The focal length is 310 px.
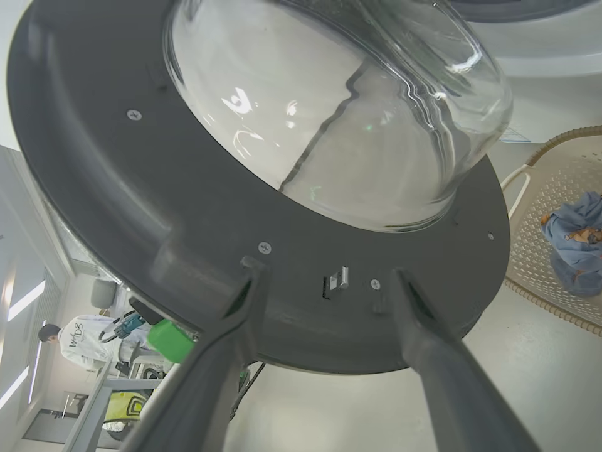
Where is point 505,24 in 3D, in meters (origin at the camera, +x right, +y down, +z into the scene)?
(0.210, -0.207, 0.297)

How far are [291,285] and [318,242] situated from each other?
0.03 meters

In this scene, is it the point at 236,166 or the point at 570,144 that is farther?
the point at 570,144

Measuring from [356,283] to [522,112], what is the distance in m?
0.44

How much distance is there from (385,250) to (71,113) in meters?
0.19

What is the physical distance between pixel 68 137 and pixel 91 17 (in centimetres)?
9.5

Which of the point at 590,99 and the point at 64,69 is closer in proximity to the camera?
the point at 64,69

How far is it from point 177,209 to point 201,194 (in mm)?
15

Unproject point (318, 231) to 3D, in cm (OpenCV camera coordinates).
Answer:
(1.1, 0.4, 18.9)

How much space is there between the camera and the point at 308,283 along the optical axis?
0.17 m

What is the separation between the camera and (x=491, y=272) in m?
0.23

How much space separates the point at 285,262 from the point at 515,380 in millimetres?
486

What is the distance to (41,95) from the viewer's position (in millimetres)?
168

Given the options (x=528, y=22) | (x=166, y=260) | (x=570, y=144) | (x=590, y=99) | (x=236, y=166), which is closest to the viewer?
(x=166, y=260)

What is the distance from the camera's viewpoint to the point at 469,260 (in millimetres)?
223

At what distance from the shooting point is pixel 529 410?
16.24 inches

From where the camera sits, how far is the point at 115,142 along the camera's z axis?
168mm

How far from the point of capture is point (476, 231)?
24.0cm

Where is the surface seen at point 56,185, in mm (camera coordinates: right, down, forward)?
(-120, -20, 156)

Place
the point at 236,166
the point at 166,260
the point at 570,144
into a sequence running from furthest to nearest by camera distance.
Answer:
1. the point at 570,144
2. the point at 236,166
3. the point at 166,260

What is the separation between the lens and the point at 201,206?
0.562 feet

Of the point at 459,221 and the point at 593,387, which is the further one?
the point at 593,387

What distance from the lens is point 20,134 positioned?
156 millimetres
